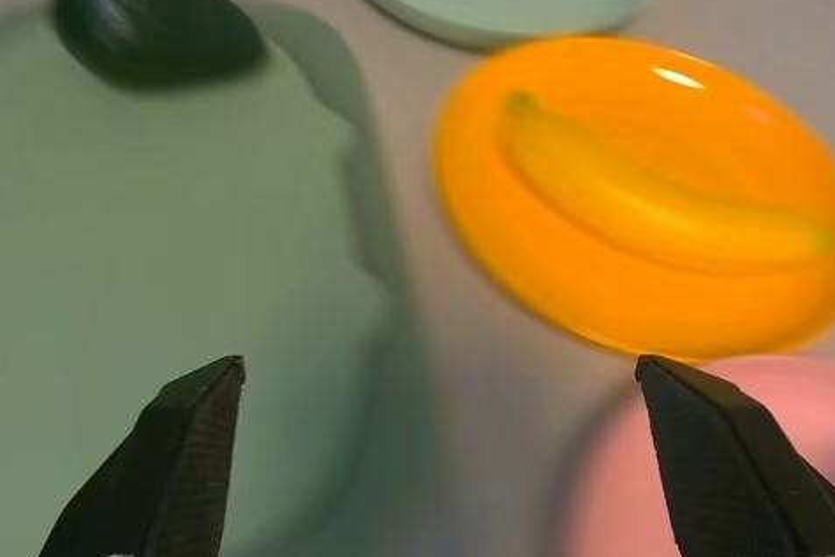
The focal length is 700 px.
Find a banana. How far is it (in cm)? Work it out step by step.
Position in the image: (652, 217)
Edge pixels: (503, 139), (790, 265)
Size in the image = sqrt((790 - 503)**2 + (265 - 139)**2) = 313 px
Real size ~ 13.6 cm
Depth = focal length * real size / size in the image = 700 * 13.6 / 313 = 30.4 cm
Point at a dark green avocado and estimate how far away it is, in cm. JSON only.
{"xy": [140, 22], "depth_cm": 30.8}
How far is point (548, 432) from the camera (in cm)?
26.1
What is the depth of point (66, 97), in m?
0.333
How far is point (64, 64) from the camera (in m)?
0.346
